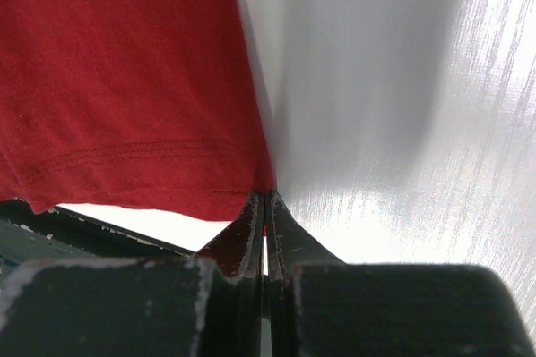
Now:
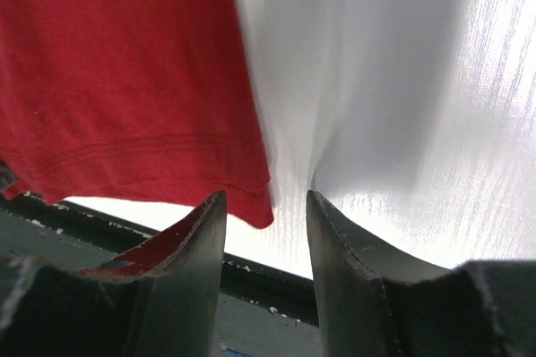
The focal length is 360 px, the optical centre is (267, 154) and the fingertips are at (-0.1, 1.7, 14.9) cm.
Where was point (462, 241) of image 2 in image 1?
[457, 239]
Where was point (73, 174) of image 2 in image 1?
[62, 181]
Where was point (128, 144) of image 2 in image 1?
[121, 150]
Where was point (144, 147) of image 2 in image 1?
[138, 153]
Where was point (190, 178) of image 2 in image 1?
[188, 186]
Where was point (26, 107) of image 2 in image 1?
[9, 110]
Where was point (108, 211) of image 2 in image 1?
[99, 217]
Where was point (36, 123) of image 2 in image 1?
[20, 127]
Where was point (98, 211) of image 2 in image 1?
[88, 216]
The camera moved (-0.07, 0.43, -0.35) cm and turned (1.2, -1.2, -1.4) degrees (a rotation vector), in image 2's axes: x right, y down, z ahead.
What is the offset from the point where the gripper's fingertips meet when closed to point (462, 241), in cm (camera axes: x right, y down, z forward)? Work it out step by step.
Match in image 1: (457, 239)
Lens distortion: small, but the point shifts too little to triangulate reliably
Depth ≈ 14.4 cm
Right of the camera ≈ 8.0 cm
Down from the camera ≈ 3.5 cm
Offset = (right, down, depth) - fingertips = (8.0, 3.5, 14.4) - (-0.1, 1.7, 14.9) = (8.1, 1.8, -0.5) cm
Is that point where the fingertips would close? no
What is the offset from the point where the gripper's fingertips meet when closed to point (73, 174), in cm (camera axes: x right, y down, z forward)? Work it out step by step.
Match in image 1: (62, 181)
Lens distortion: small
Corrected for the turn = (62, 181) rotated by (-1.2, 1.2, 1.4) degrees = (71, 183)
Disparity in y = 183 - 174 = 9 px, too small to triangulate
Depth ≈ 21.2 cm
Right of the camera = (x - centre x) * depth / focal length = (73 - 267) * 21.2 / 360 = -11.4 cm
Down from the camera = (y - centre y) * depth / focal length = (174 - 154) * 21.2 / 360 = 1.2 cm
Offset = (right, down, depth) - fingertips = (-11.4, 1.2, 21.2) - (-0.1, 1.7, 14.9) = (-11.3, -0.5, 6.3) cm
Is that point where the fingertips would close? no
